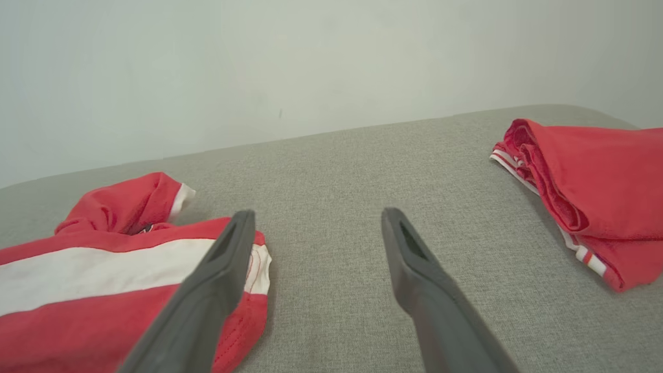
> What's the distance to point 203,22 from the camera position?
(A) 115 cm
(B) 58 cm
(B) 58 cm
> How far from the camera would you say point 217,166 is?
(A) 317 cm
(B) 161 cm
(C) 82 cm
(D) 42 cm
(D) 42 cm
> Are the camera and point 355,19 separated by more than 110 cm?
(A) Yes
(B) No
(B) No
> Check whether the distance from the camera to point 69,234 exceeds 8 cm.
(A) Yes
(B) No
(A) Yes
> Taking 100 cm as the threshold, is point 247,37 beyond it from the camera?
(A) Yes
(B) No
(B) No
